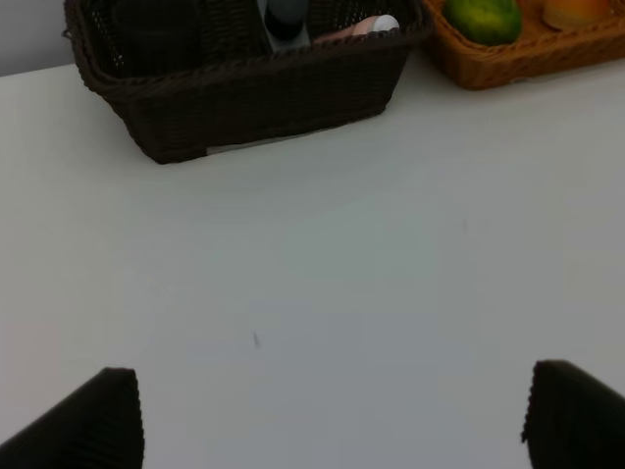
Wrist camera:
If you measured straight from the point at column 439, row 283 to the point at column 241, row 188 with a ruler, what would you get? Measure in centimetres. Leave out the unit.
18.8
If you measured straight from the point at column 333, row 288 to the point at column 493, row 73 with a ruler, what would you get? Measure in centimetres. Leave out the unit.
29.5
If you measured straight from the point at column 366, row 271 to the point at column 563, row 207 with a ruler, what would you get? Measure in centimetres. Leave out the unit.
18.8
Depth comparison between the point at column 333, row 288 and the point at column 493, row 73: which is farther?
point at column 493, row 73
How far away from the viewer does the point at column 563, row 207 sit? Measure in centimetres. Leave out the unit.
51.9
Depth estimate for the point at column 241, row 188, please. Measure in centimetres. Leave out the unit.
52.3
